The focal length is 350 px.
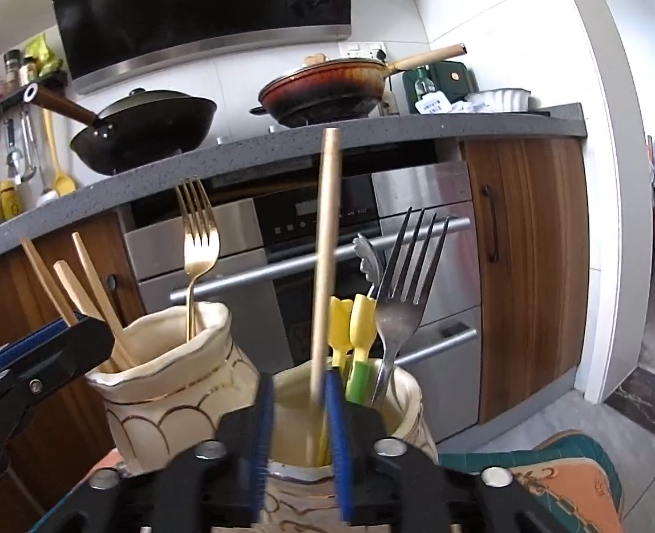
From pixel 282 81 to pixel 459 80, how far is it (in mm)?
601

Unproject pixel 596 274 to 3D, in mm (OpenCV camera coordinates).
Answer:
(735, 3, 751)

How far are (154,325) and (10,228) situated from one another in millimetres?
417

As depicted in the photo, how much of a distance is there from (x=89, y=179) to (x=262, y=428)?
1103mm

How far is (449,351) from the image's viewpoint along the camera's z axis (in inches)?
25.96

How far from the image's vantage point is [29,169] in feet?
2.481

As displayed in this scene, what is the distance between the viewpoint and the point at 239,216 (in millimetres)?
500

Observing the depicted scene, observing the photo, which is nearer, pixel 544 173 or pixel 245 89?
pixel 544 173

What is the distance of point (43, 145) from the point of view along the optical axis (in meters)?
0.770

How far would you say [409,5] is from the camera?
1073mm

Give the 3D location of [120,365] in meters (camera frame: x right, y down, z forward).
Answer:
(-0.112, 0.052, 0.160)

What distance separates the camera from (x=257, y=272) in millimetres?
479

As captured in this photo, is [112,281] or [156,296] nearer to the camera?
[112,281]

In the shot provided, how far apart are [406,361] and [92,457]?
0.617 meters

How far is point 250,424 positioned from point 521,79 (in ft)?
3.633

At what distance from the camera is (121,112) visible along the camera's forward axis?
0.540m

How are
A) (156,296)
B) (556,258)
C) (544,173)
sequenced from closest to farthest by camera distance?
(156,296)
(544,173)
(556,258)

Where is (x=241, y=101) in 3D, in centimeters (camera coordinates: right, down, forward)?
(-25.7, -51.3, 98.1)

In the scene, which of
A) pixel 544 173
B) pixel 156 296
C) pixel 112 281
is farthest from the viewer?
pixel 544 173

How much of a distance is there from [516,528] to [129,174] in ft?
1.669

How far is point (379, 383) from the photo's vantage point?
0.151m

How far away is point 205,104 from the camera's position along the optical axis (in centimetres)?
67.4

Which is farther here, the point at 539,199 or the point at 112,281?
the point at 539,199
